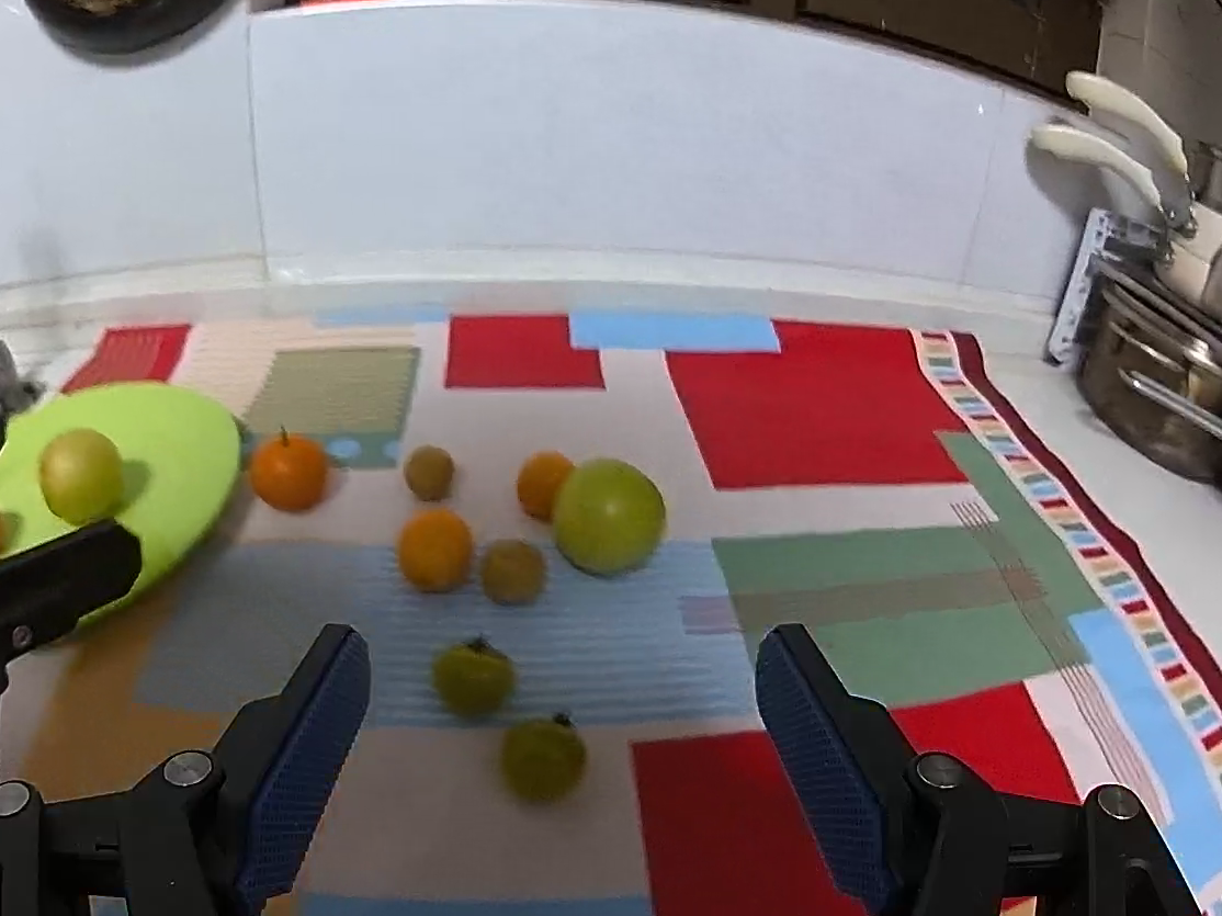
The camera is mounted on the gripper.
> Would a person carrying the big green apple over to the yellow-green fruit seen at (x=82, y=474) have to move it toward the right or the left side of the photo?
left
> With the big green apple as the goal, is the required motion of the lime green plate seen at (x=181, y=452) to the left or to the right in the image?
right
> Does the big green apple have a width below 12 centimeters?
yes
